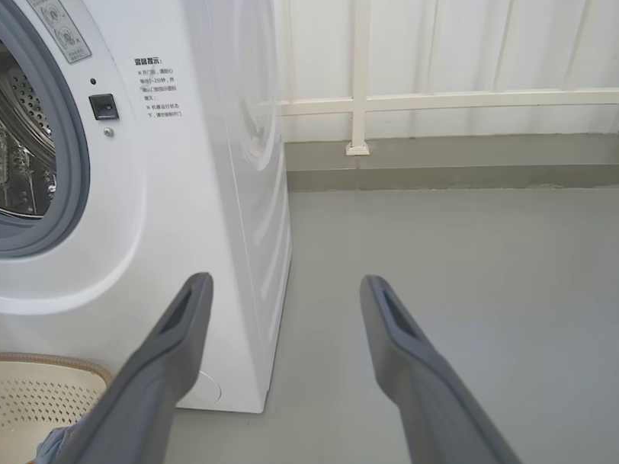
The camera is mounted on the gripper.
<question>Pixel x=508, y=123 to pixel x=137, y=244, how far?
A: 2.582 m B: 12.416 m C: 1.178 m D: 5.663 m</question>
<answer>C</answer>
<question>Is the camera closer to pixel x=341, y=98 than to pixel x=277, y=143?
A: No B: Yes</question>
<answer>A</answer>
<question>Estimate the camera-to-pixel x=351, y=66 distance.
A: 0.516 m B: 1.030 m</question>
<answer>B</answer>
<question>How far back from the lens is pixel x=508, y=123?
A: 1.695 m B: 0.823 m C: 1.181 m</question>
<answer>C</answer>
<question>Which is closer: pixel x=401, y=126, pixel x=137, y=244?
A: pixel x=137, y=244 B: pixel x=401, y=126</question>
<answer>A</answer>
